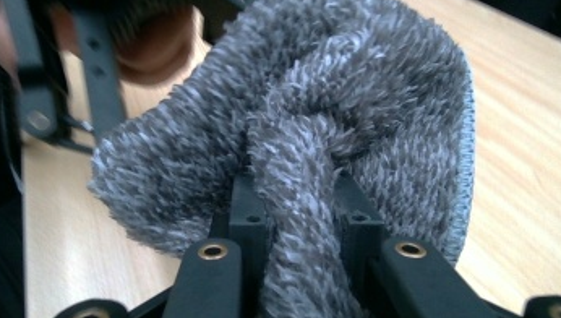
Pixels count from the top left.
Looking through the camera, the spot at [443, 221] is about 9.1 centimetres away.
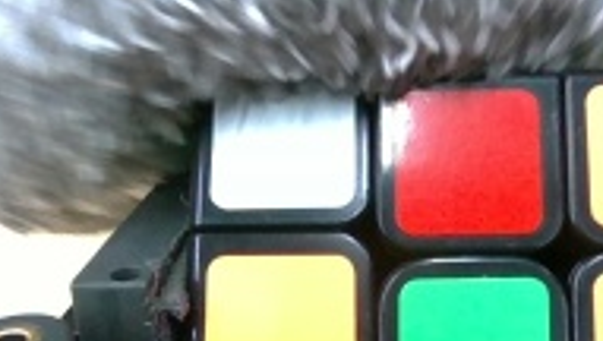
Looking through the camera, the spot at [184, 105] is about 8.7 centimetres away.
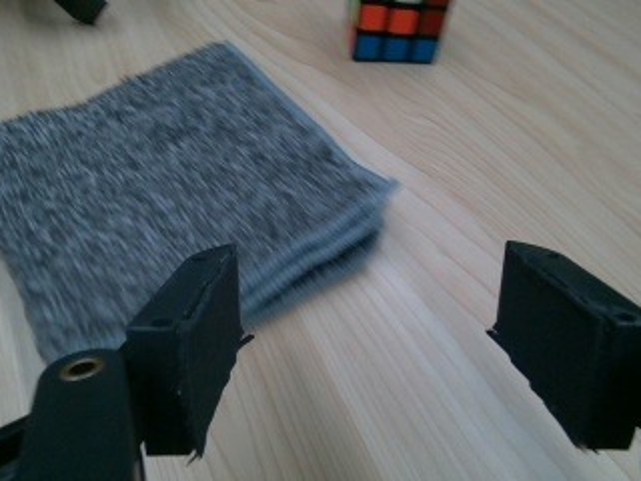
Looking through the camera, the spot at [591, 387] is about 6.7 centimetres away.
